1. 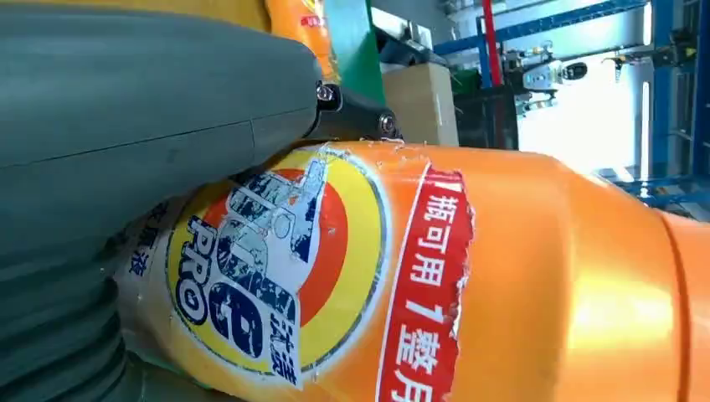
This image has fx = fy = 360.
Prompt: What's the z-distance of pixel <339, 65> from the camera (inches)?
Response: 24 inches

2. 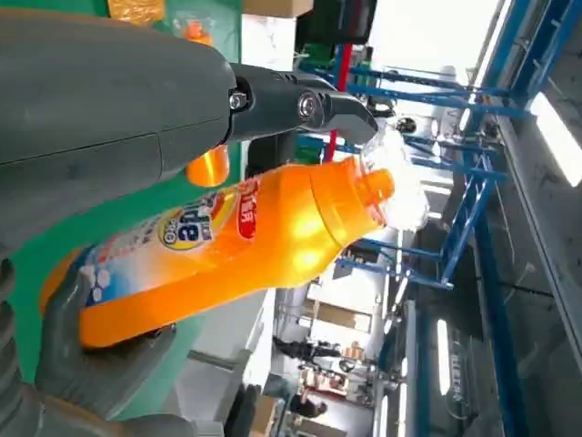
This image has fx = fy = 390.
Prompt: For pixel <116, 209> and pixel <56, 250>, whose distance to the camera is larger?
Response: pixel <116, 209>

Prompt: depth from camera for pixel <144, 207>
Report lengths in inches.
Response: 23 inches

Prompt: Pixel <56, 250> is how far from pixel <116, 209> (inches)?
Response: 4 inches

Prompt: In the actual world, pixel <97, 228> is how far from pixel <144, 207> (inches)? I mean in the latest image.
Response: 4 inches

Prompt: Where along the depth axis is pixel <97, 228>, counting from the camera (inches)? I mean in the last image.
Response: 19 inches

